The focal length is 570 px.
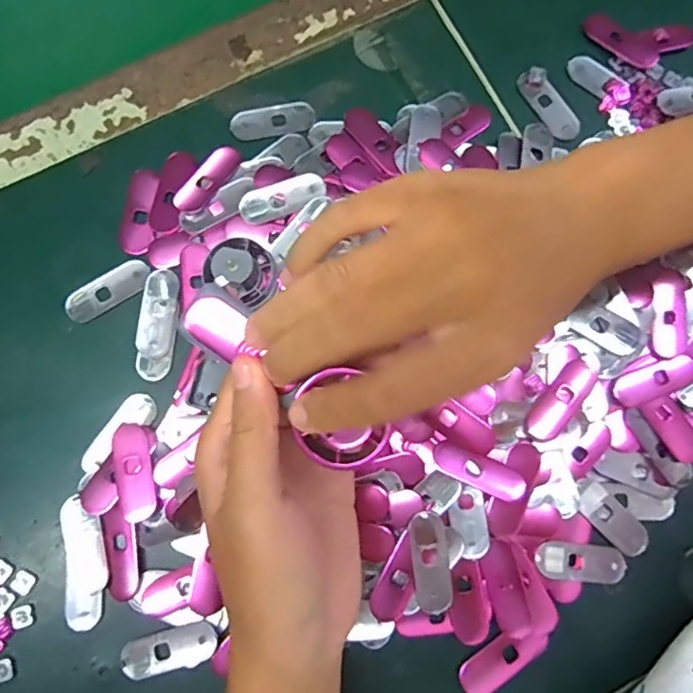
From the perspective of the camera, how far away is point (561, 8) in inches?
14.40

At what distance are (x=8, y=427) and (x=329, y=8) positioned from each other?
31.1 centimetres

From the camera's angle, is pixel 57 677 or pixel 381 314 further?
pixel 57 677

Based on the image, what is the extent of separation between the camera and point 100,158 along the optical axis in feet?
1.110

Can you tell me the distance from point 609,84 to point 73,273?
34.0cm

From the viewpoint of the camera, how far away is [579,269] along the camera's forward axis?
200mm

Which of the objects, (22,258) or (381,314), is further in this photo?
(22,258)

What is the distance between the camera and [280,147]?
0.339 meters

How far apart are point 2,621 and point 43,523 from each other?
0.050 m

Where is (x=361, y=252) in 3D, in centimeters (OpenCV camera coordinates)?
(0.5, -3.0, 18.4)

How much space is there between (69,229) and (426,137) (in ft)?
0.701

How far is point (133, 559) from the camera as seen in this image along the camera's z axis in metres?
0.295

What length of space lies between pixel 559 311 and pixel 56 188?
291mm

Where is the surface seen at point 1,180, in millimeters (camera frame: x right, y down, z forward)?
(-203, -98, 337)

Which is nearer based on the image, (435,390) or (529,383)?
(435,390)

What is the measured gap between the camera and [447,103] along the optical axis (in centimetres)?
34.7

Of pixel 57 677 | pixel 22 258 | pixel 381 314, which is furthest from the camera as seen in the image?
pixel 22 258

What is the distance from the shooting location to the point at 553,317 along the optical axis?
0.187m

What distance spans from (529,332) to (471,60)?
0.806ft

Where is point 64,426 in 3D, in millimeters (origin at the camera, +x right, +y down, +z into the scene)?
(-153, 43, 311)

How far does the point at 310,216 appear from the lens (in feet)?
1.065

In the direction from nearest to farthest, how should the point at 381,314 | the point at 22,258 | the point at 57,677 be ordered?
the point at 381,314 → the point at 57,677 → the point at 22,258

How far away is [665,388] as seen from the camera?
31.3 cm
